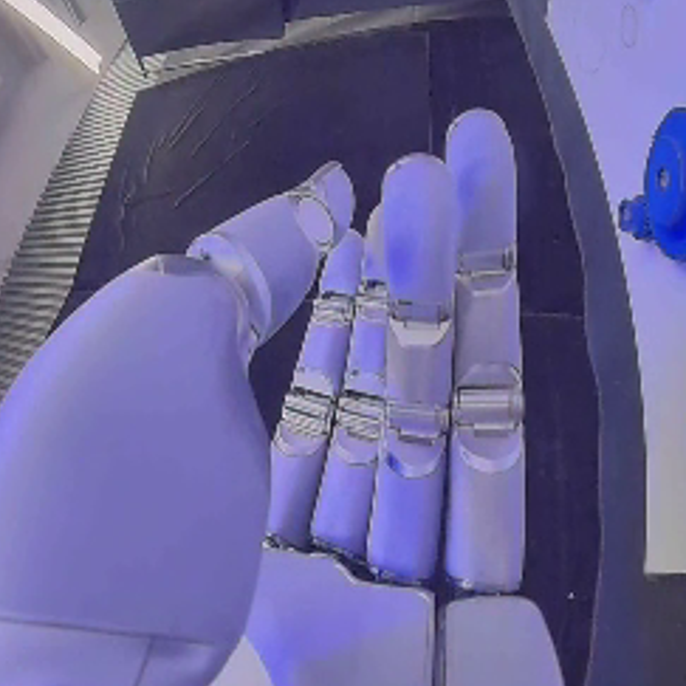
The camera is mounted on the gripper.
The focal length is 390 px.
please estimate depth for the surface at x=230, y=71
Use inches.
approximately 42.7 in

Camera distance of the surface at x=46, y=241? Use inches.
approximately 40.8 in

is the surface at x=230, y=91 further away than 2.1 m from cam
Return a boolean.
false

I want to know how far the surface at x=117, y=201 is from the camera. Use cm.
approximately 96.1 cm

